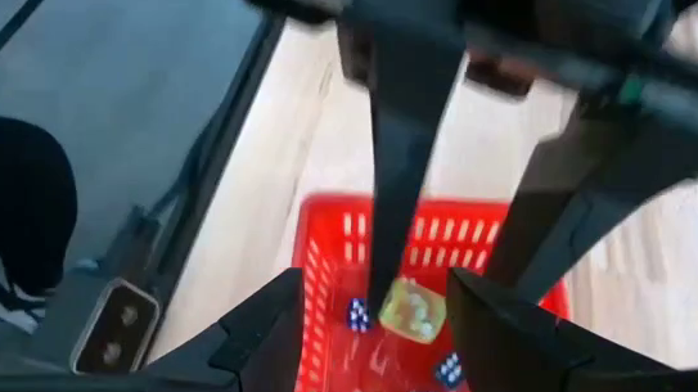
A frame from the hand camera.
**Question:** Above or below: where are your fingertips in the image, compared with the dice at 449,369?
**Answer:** above

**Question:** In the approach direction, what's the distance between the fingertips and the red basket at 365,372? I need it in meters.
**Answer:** 0.072 meters

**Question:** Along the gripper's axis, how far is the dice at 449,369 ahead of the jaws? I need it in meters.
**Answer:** 0.063 meters

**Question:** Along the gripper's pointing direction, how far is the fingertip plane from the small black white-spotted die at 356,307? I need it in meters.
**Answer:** 0.087 meters

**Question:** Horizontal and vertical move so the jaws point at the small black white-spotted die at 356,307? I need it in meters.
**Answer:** left: 0.003 meters and down: 0.067 meters

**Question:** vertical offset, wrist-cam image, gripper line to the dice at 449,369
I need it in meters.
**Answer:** down: 0.085 meters

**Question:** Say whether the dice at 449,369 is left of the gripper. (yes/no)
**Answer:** no

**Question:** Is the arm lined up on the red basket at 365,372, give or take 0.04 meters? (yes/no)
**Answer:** no

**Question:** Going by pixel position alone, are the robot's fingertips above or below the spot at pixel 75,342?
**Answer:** above

